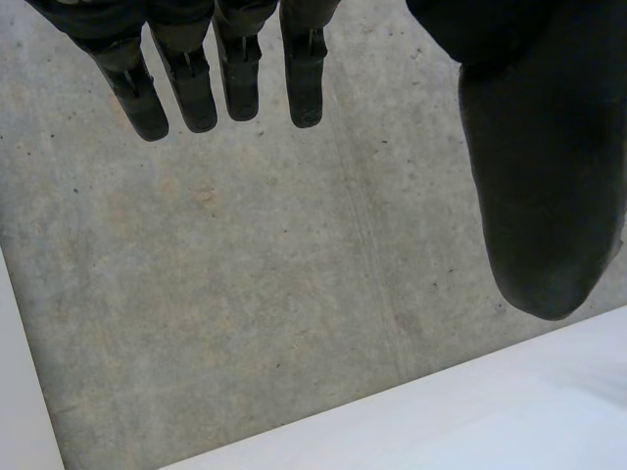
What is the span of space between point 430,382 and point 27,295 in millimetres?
672

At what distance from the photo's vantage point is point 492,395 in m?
0.584

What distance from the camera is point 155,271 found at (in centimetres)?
62.7

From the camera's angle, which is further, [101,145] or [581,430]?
[101,145]

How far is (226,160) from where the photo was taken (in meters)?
0.647

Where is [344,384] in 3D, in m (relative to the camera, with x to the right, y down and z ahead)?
(0.052, 0.255, 0.669)

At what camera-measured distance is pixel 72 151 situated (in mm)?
614

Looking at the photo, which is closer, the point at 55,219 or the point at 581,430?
the point at 581,430

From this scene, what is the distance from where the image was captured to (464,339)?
70.4cm

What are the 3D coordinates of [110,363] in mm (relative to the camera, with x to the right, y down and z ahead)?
(-329, 203, 615)

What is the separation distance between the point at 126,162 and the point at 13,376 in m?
0.352

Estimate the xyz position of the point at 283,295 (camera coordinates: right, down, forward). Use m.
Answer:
(-0.053, 0.097, 0.657)

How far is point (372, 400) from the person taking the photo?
0.651 meters

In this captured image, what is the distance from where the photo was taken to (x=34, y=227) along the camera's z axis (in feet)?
1.981

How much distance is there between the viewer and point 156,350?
2.051ft

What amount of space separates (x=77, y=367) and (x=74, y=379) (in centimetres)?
1.9

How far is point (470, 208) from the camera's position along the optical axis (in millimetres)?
710

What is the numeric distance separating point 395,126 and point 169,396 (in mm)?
602

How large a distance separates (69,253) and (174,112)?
0.285m

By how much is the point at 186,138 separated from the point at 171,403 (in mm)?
439
